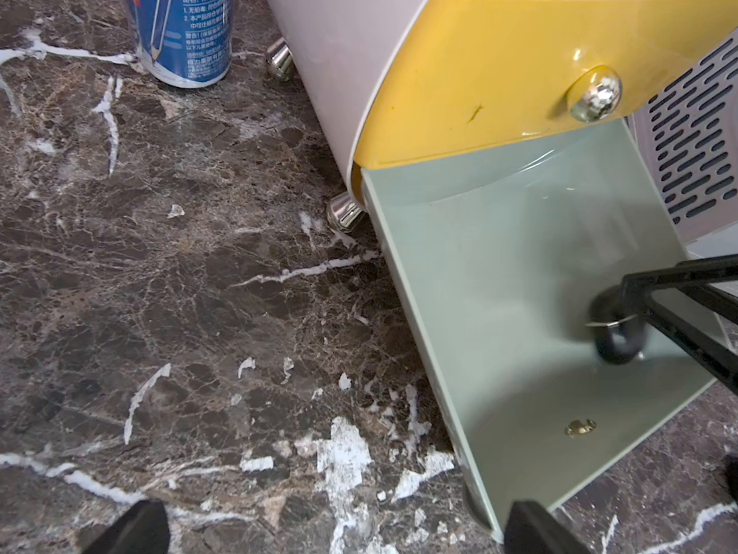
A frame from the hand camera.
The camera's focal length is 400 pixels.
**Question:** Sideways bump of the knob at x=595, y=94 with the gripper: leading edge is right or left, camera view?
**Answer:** right

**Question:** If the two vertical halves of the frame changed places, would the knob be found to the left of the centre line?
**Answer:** yes

